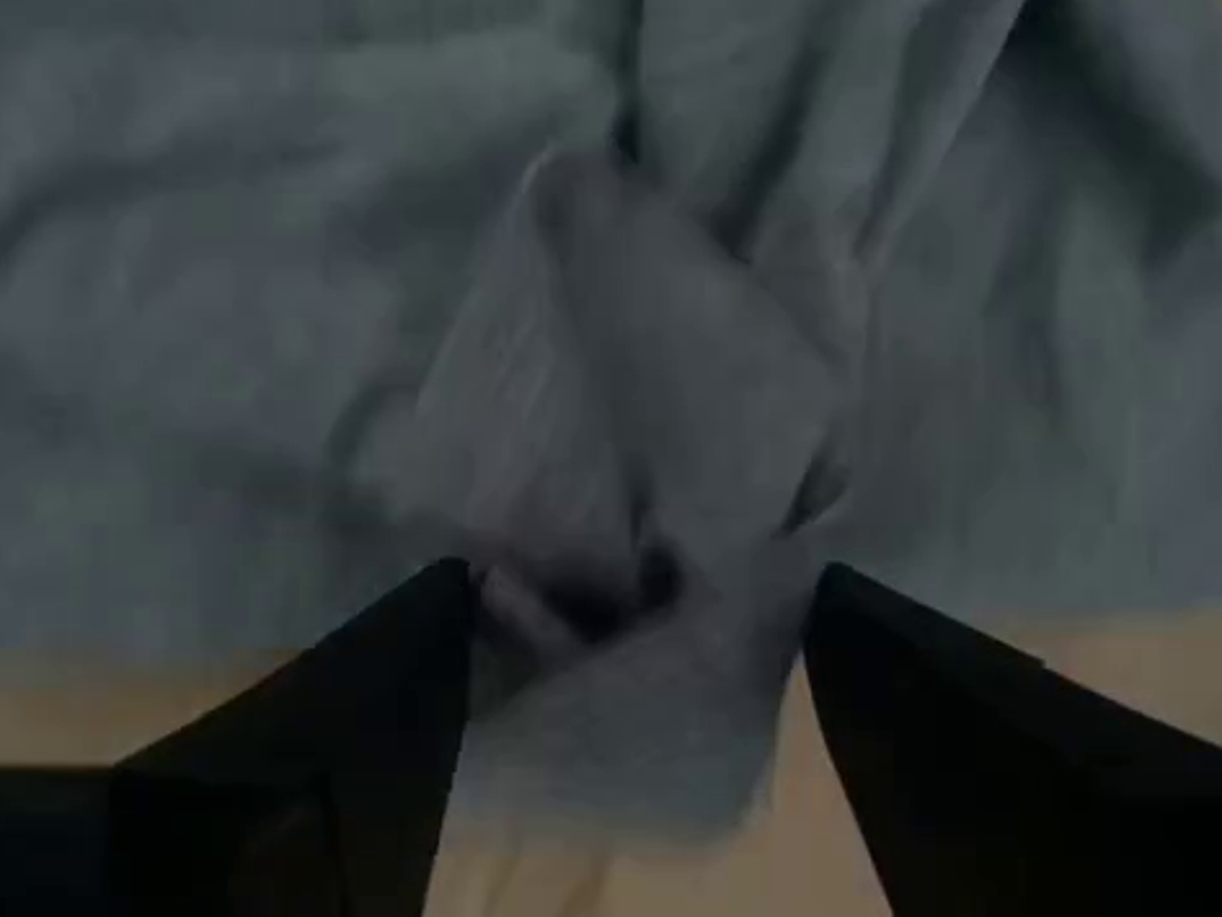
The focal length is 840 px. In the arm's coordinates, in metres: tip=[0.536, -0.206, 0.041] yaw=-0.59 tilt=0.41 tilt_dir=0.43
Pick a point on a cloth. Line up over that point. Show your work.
Cloth: pixel (626, 504)
Going straight down, the gripper lands at: (627, 594)
Offset right in the image ≈ 0.000 m
Offset up in the image ≈ 0.013 m
Image right, in the arm's axes = (cos(yaw), sin(yaw)) = (cos(-0.59), sin(-0.59)) = (0.831, -0.556)
Image up, in the arm's axes = (-sin(yaw), cos(yaw)) = (0.556, 0.831)
Move = offset right × image right + offset up × image up = 0.000 × (0.831, -0.556) + 0.013 × (0.556, 0.831) = (0.007, 0.011) m
Goal = tip + move = (0.536, -0.206) + (0.007, 0.011) = (0.543, -0.195) m
Length of the move = √(0.007² + 0.011²) = 0.013 m
Lined up already (within 0.02 m)? 0.013 < 0.02, so yes
